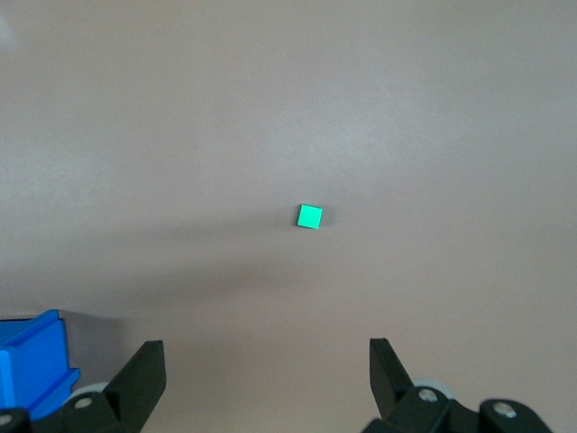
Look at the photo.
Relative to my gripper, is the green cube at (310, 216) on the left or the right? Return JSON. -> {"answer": "right"}
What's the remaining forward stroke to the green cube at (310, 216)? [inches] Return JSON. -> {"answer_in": 17.2}
